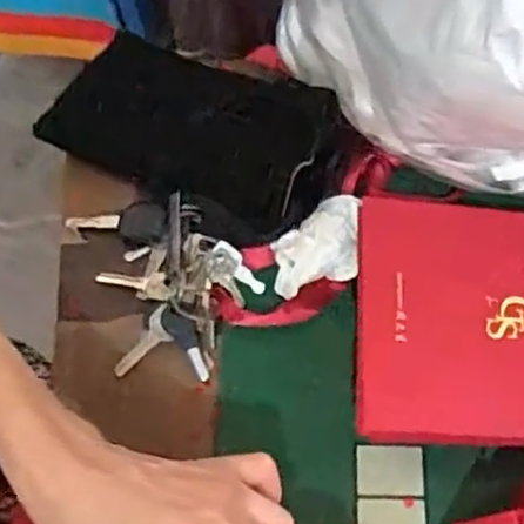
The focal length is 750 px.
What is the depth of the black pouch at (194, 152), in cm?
49.9
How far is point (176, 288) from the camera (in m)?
0.47
